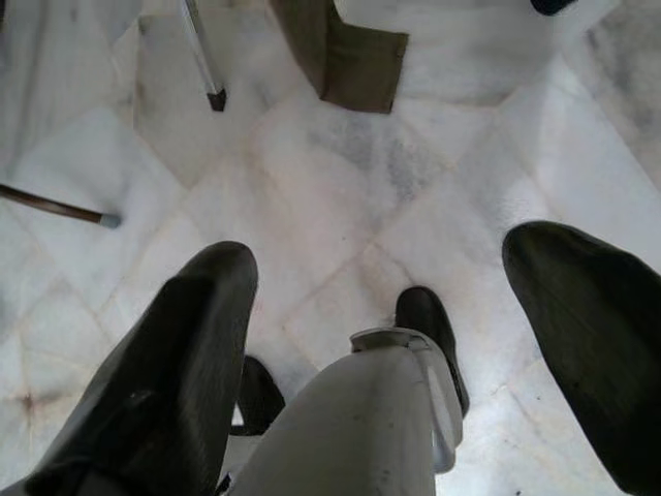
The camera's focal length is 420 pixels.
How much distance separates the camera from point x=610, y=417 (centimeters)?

around 6.9 centimeters

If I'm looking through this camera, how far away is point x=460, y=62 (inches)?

around 24.1 inches

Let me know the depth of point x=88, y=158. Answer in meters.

around 0.743 meters

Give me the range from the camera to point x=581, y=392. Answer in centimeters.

around 7.5 centimeters

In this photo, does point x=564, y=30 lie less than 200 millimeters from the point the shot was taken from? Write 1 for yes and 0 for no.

0

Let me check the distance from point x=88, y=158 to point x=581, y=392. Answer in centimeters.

around 84.8 centimeters

